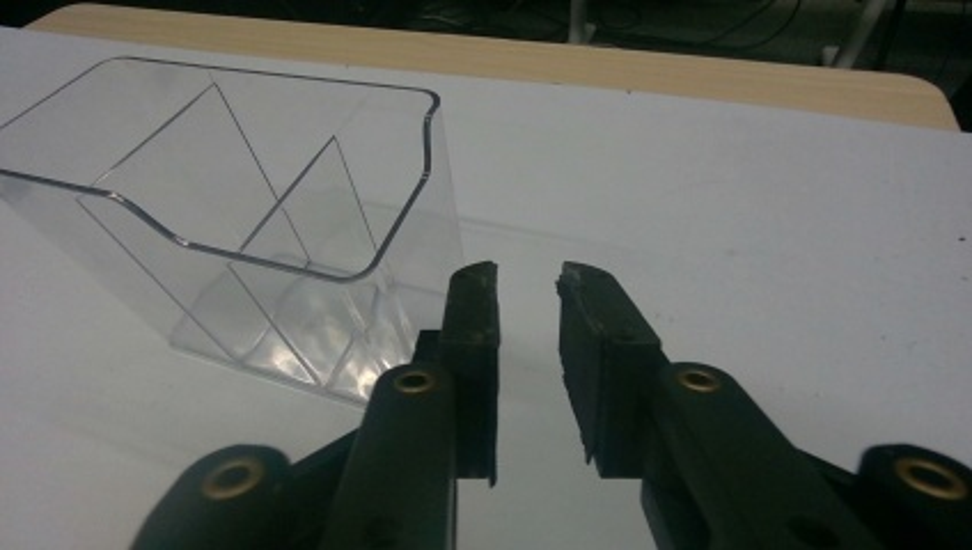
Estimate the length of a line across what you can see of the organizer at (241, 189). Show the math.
Actual size ≈ 11.5 cm
Edges: (213, 359), (244, 72)
Size in the image = √((244 − 213)² + (359 − 72)²) = 289 px
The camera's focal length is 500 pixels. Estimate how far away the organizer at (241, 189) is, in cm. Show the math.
Depth = focal length × actual size / size in the image = 500 × 11.5 / 289 = 19.9 cm
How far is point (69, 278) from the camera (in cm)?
24.5
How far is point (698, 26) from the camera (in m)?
1.54
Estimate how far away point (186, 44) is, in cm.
45.4
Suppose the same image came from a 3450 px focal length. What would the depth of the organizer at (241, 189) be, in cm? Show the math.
Depth = focal length × actual size / size in the image = 3450 × 11.5 / 289 = 137.3 cm
